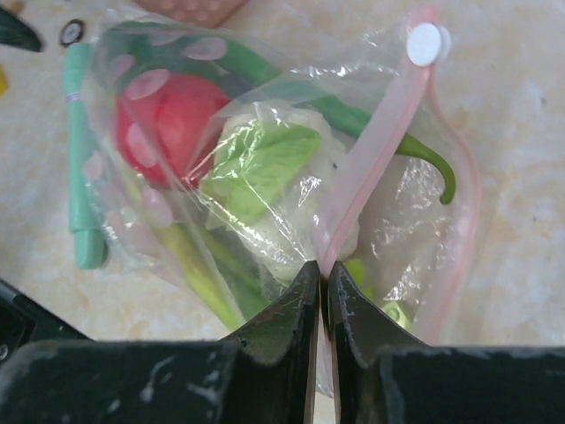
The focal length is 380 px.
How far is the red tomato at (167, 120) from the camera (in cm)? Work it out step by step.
True span ≈ 7.0 cm
Opposite edges: (151, 181), (180, 74)
Span in pixels = √((180 - 151)² + (181 - 74)²) = 111 px
Distance from the camera = focal length · true span / span in pixels = 380 · 7.0 / 111 = 24.0 cm
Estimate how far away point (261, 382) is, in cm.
4.4
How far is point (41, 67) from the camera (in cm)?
47.7
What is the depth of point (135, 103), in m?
0.23
